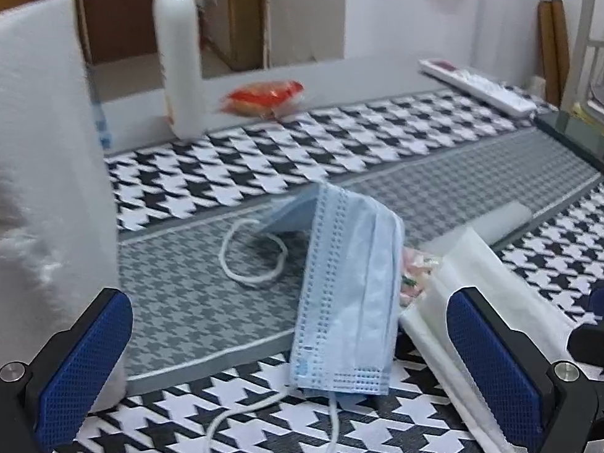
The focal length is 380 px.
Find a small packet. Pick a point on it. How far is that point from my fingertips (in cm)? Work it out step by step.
Where the fingertips would meet: pixel (287, 278), depth: about 13.1 cm
Small packet: pixel (266, 99), depth: about 38.7 cm
Ahead = object depth - fingertip depth = 38.7 - 13.1 = 25.6 cm
Right of the fingertips: about -2.2 cm
Down from the fingertips: about -11.7 cm
Straight-line distance = sqrt(ahead^2 + right^2 + down^2) = sqrt(25.6^2 + (-2.2)^2 + (-11.7)^2) = 28.2 cm
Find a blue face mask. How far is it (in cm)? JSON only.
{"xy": [348, 303], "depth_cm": 16.0}
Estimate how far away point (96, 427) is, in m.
0.13
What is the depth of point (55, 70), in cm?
14.3
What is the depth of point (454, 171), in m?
0.30
